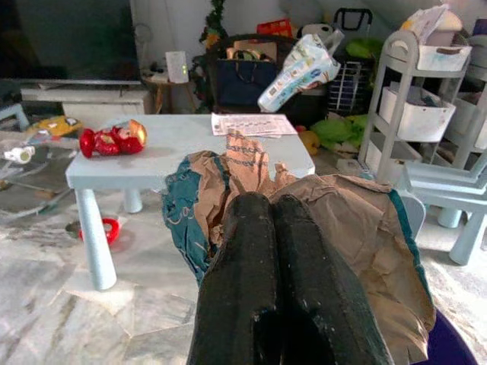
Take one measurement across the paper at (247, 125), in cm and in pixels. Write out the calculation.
Real size ≈ 31.1 cm
Edge pixels: (211, 125), (291, 126)
Apparent size = √((291 − 211)² + (126 − 125)²) = 80 px
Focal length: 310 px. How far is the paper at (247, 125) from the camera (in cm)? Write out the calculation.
Depth = focal length × real size / apparent size = 310 × 31.1 / 80 = 120.5 cm
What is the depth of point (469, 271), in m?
1.21
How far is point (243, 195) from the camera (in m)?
0.09
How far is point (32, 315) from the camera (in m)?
0.98
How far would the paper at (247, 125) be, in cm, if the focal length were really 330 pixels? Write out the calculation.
Depth = focal length × real size / apparent size = 330 × 31.1 / 80 = 128.3 cm
